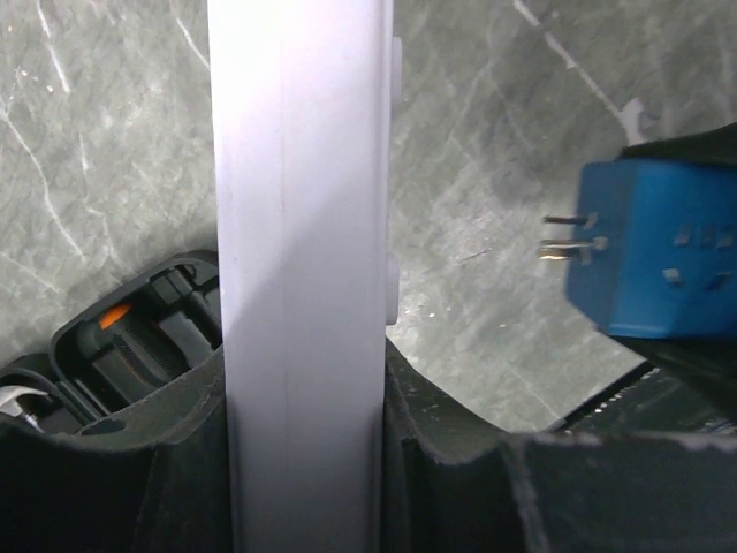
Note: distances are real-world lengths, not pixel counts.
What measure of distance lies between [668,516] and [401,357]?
3.34 inches

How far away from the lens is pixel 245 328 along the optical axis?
84mm

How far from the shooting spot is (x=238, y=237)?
80mm

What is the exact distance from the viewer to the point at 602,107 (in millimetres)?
265

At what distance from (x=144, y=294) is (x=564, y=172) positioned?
258mm

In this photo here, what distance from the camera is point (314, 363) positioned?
0.282 ft

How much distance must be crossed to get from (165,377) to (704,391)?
272 mm

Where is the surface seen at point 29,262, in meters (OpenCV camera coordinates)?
(-0.225, -0.010, 0.315)

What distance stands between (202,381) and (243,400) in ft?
0.05

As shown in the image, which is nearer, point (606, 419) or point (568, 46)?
point (568, 46)

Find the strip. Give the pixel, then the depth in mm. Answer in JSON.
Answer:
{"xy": [301, 207], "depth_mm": 80}

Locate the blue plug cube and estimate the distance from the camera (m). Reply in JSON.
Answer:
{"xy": [704, 265], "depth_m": 0.166}

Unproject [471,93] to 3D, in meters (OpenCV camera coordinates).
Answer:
(0.054, -0.096, 0.265)

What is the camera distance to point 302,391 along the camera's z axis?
0.09 meters

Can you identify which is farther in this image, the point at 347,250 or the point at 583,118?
the point at 583,118

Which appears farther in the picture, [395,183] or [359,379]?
[395,183]

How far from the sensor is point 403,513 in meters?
0.07

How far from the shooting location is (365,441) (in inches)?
3.55

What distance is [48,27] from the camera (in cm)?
25.9
